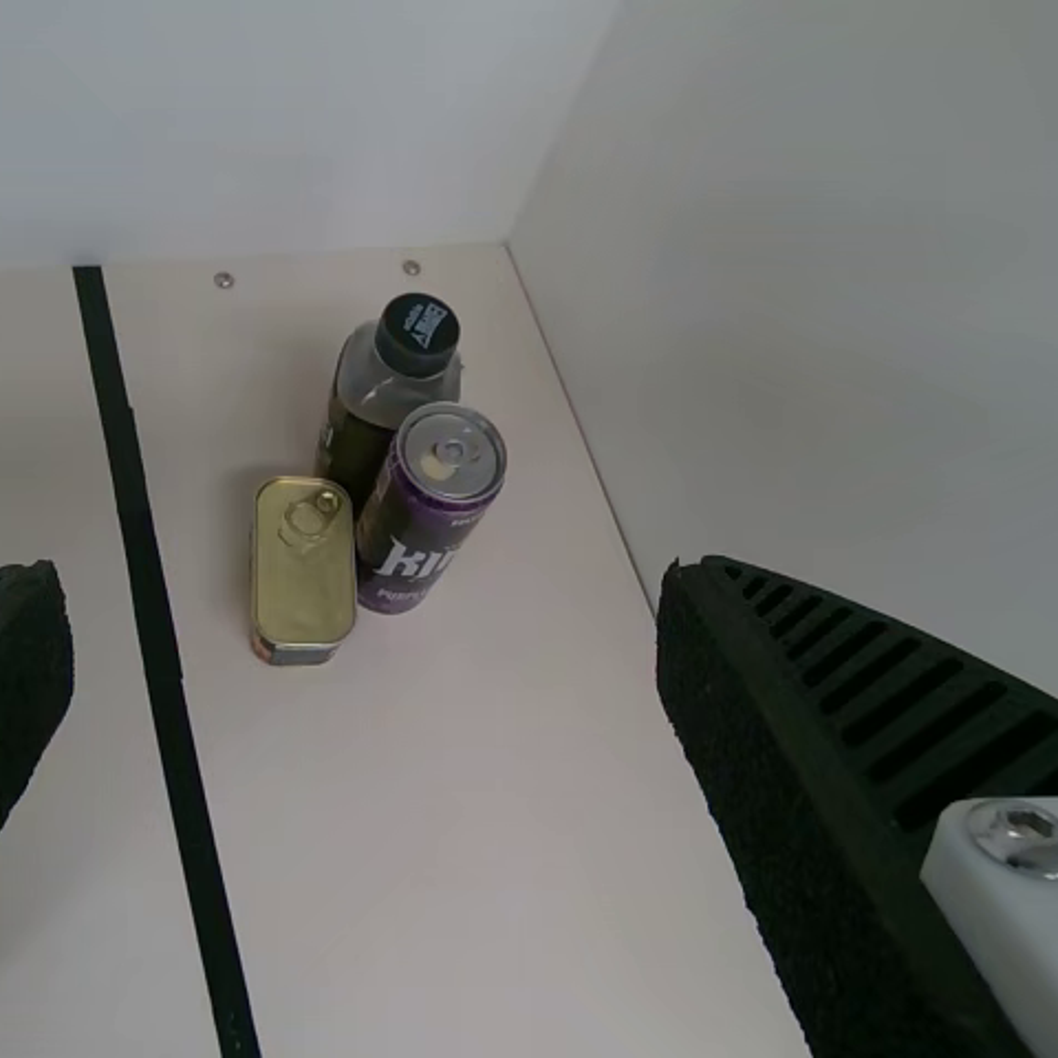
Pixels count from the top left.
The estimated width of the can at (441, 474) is 0.051 m.
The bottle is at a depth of 0.424 m.
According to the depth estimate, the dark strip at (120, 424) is 0.539 m from the camera.
